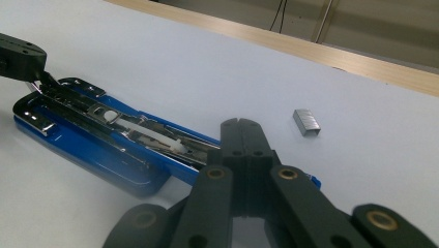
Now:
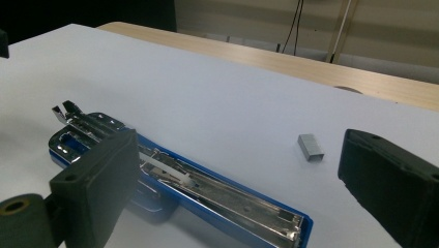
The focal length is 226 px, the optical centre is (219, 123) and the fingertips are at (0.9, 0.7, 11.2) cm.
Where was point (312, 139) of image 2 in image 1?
[308, 114]
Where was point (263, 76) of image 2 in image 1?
[254, 51]
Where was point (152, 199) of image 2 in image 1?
[139, 171]
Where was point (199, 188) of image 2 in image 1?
[192, 154]
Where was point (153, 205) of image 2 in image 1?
[141, 177]
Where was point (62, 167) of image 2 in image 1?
[31, 137]
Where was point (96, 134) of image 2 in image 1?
[71, 103]
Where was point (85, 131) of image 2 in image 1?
[57, 99]
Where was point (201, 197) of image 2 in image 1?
[195, 163]
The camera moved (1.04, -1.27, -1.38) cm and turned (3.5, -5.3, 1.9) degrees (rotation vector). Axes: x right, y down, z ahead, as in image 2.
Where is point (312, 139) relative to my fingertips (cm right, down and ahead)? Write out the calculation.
Same point in image 1: (308, 114)
Lens distortion: small
Corrected for the turn = (308, 114) rotated by (-3.5, 5.3, -1.9) degrees = (333, 124)
Disparity in x = 333 − 312 = 21 px
Pixels from centre = 333 − 219 = 114 px
Depth = (focal length × move right − pixels from centre × move ahead) / disparity = (226 × 1.04 − 114 × (-1.38)) / 21 = (235.04 − (-157.32)) / 21 = 392.36 / 21 = 18.7 cm
Right of the camera = (x − centre x) × depth / focal length = (312 − 219) × 18.7 / 226 = 7.7 cm
Down from the camera = (y − centre y) × depth / focal length = (139 − 123) × 18.7 / 226 = 1.3 cm
Offset = (right, down, depth) − fingertips = (7.7, 1.3, 18.7) − (0.9, 0.7, 11.2) = (6.8, 0.6, 7.5) cm
Between the fingers? no
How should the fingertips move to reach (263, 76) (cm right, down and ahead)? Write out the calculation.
Same point in image 1: (254, 51)
Lens distortion: small
Corrected for the turn = (254, 51) rotated by (-3.5, 5.3, -1.9) degrees = (273, 63)
Disparity in y = 63 − 76 = -13 px
Pixels from centre = 63 − 123 = -60 px
Depth = (focal length × move down − pixels from centre × move ahead) / disparity = (226 × (-1.27) − (-60) × (-1.38)) / (-13) = (-287.02 − 82.8) / (-13) = -369.82 / (-13) = 28.4 cm
Right of the camera = (x − centre x) × depth / focal length = (263 − 219) × 28.4 / 226 = 5.5 cm
Down from the camera = (y − centre y) × depth / focal length = (76 − 123) × 28.4 / 226 = -5.9 cm
Offset = (right, down, depth) − fingertips = (5.5, -5.9, 28.4) − (0.9, 0.7, 11.2) = (4.6, -6.6, 17.2) cm
Between the fingers? no
